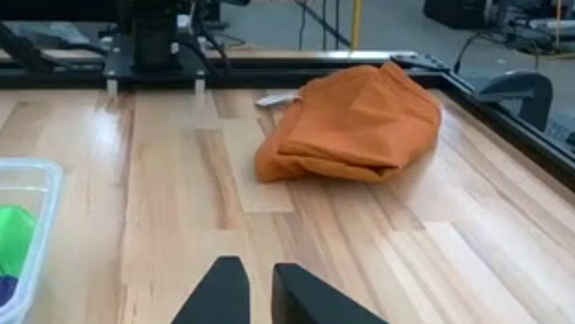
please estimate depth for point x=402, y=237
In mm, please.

Close to 470 millimetres.

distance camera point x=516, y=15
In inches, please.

I'd estimate 180.4 inches.

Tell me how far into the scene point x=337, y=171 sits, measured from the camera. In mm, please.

515 millimetres or so.

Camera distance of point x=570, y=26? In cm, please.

Roughly 441.9 centimetres.

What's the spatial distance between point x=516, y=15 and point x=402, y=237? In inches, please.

Estimated: 177.6 inches.

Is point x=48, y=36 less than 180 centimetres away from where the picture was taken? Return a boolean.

true

